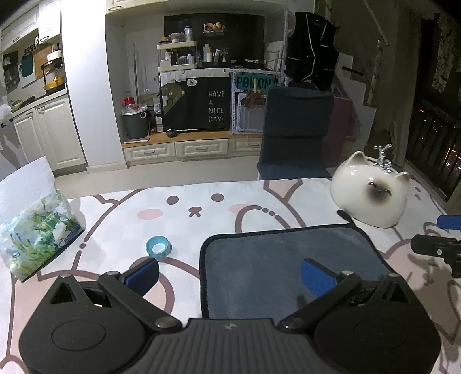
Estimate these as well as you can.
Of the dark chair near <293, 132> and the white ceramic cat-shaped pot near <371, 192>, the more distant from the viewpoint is the dark chair.
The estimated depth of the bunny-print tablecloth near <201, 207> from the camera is forty centimetres.
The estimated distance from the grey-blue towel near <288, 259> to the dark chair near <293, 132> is ninety centimetres.
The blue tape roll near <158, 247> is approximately four centimetres in width.
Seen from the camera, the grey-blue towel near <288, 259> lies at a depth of thirty-one centimetres.
